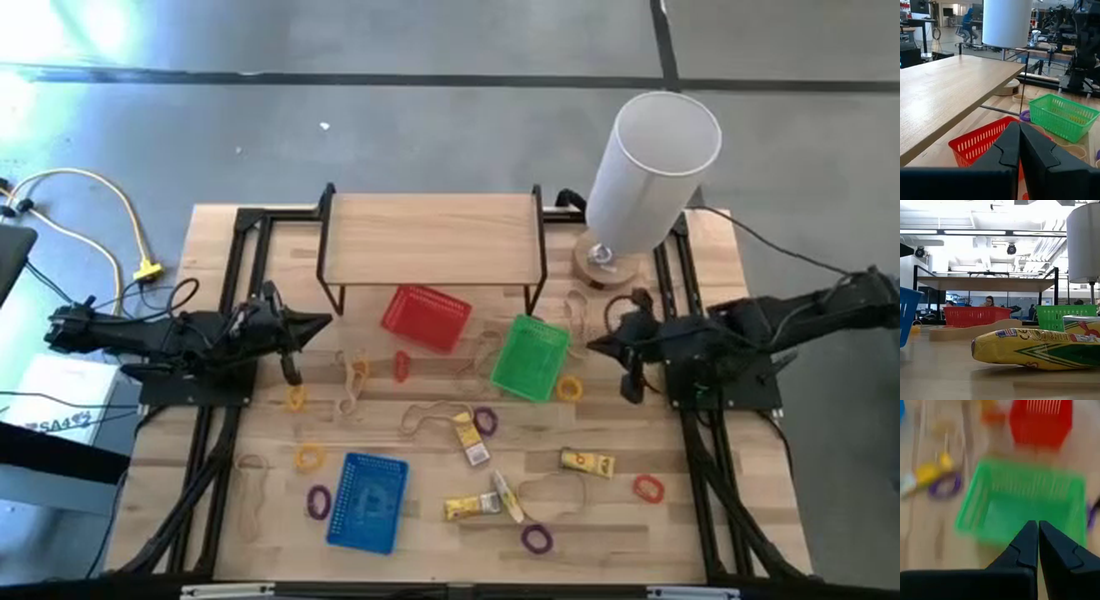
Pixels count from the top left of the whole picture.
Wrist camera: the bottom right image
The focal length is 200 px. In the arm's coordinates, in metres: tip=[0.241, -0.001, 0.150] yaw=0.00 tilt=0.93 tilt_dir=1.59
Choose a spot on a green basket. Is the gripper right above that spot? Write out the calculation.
Green basket: at (1024, 502)
Where the gripper would land: (1034, 578)
Gap right in the image ≈ -0.012 m
Gap up in the image ≈ 0.110 m
Image right, in the arm's axes = (cos(yaw), sin(yaw)) = (cos(0.00), sin(0.00)) = (1.000, 0.000)
Image up, in the arm's axes = (-sin(yaw), cos(yaw)) = (0.000, 1.000)
Move = gap right * image right + gap up * image up = -0.012 * (1.000, 0.000) + 0.110 * (0.000, 1.000) = (-0.012, 0.110) m
Goal = tip + move = (0.241, -0.001) + (-0.012, 0.110) = (0.229, 0.109) m
Length of the move = sqrt((-0.012)^2 + 0.110^2) = 0.111 m
Lined up (within 0.02 m)? 0.111 >= 0.02, so no
